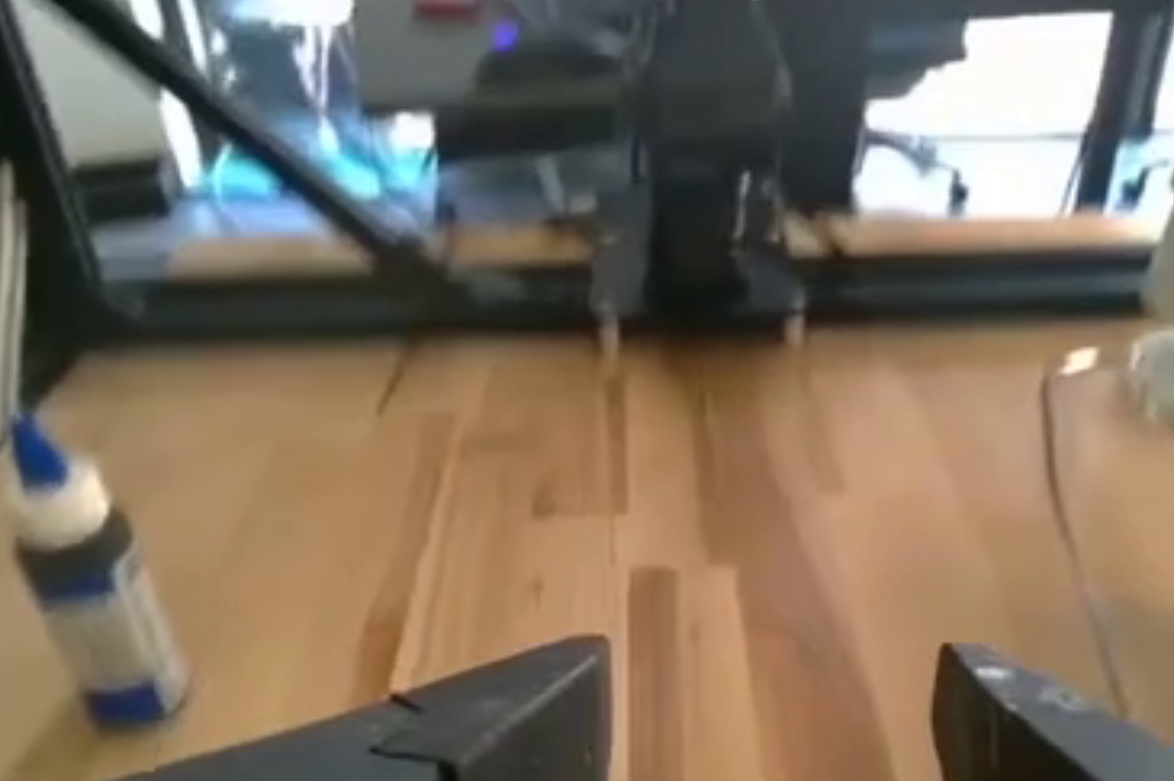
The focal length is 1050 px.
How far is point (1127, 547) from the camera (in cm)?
44.6
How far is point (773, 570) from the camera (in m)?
0.436
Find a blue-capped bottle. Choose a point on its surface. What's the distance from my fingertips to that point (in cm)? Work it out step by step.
Where the fingertips would meet: pixel (789, 683), depth ≈ 10.9 cm
Blue-capped bottle: pixel (78, 564), depth ≈ 32.5 cm
Ahead = object depth - fingertip depth = 32.5 - 10.9 = 21.6 cm
Right of the fingertips ≈ -20.1 cm
Down from the fingertips ≈ 0.0 cm
Straight-line distance = √(ahead² + right² + down²) = √(21.6² + (-20.1)² + 0.0²) = 29.5 cm
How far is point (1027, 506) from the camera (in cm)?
47.1
